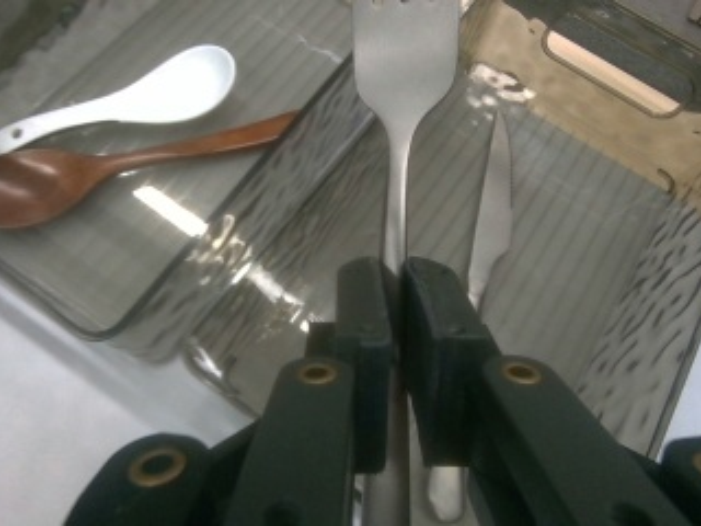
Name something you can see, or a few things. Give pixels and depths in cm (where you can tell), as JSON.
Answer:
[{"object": "brown wooden spoon", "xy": [73, 174], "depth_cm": 23.5}, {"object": "white spoon", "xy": [121, 99], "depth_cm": 25.2}, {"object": "metal knife", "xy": [493, 198], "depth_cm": 27.4}, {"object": "metal fork", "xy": [404, 66]}]

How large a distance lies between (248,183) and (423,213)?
0.391 ft

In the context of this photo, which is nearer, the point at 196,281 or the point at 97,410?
the point at 196,281

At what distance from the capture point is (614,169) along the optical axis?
29.3cm

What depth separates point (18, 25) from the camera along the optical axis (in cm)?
25.6

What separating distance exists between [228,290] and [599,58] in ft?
0.791

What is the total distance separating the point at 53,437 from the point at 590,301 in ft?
0.905

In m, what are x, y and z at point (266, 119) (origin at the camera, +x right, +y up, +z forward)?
(-0.049, 0.083, 0.275)

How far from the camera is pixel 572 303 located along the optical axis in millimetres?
261

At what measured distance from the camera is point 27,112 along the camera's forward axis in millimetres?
261

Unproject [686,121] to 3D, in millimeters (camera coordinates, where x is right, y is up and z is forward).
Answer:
(186, 78, 262)

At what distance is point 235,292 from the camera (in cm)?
17.1

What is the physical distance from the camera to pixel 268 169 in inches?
7.49

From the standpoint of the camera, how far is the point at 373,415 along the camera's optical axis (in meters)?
0.075

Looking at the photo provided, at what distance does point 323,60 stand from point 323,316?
0.161 m

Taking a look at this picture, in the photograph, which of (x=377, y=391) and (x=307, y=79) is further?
(x=307, y=79)

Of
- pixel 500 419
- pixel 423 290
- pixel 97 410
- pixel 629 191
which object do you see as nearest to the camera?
pixel 500 419

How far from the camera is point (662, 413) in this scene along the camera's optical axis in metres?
0.169
